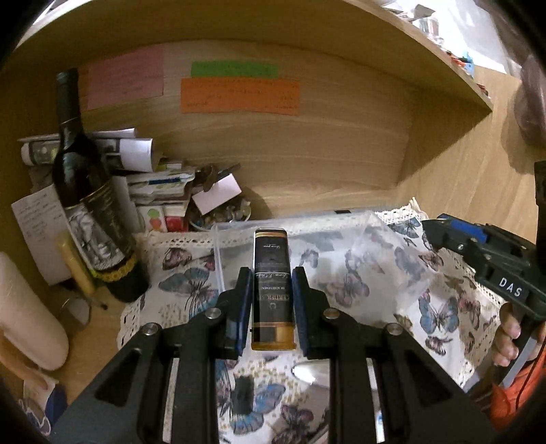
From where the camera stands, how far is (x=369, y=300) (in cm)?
26.7

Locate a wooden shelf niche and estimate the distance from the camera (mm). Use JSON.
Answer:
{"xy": [307, 154], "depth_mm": 397}

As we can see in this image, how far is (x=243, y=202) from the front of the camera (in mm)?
362

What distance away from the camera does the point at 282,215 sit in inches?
18.20

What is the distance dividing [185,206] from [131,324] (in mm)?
181

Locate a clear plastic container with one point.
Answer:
(341, 246)

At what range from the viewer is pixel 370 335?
63 millimetres

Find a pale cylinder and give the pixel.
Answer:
(27, 314)

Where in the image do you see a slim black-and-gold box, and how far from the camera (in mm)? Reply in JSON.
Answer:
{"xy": [273, 290], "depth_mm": 108}

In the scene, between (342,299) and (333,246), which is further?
(333,246)

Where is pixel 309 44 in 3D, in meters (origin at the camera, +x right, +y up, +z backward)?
(0.057, 0.274, -0.237)

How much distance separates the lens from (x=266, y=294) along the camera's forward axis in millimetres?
106

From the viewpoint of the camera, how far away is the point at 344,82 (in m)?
0.324

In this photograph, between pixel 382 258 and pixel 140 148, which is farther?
pixel 382 258

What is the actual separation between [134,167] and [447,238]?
0.334m

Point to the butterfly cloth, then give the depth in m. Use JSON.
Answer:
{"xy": [358, 273], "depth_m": 0.309}

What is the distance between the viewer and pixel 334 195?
1.553ft

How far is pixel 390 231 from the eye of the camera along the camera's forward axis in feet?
0.943

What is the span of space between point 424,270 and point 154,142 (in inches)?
17.91

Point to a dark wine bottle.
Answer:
[89,191]

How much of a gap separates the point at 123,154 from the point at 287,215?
0.349 m

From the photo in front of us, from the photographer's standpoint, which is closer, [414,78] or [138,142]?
[138,142]

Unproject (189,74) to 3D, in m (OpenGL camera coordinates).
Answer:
(-0.132, 0.231, -0.254)
